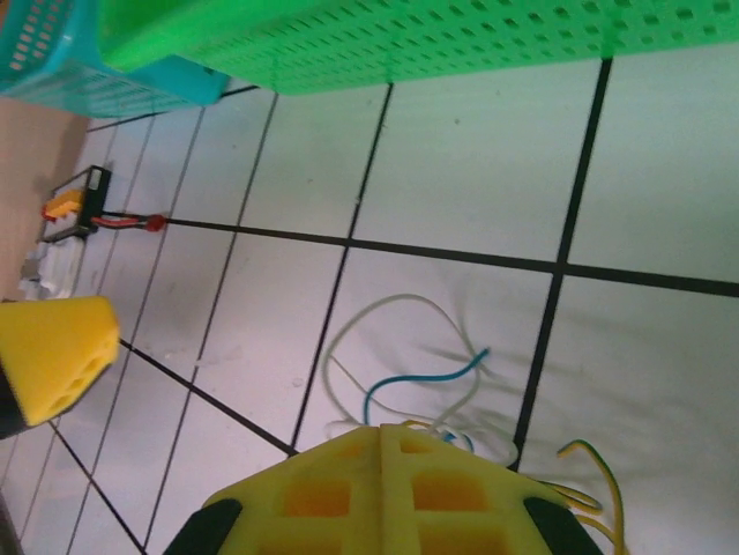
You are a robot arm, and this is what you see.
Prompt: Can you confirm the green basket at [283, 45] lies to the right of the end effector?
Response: No

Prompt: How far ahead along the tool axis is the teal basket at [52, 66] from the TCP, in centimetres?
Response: The teal basket at [52, 66] lies ahead of the gripper tips, along the gripper axis, by 20.8 cm.

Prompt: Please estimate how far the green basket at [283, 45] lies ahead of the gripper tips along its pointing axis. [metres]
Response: The gripper's remaining advance to be level with the green basket at [283, 45] is 0.152 m.

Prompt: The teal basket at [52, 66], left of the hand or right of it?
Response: The teal basket at [52, 66] is positioned to the gripper's left.

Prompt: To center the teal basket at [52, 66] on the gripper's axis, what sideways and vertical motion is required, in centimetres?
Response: In the end effector's frame, pointing the fingers straight at the teal basket at [52, 66] calls for a shift of 17.8 cm to the left and 6.8 cm up.

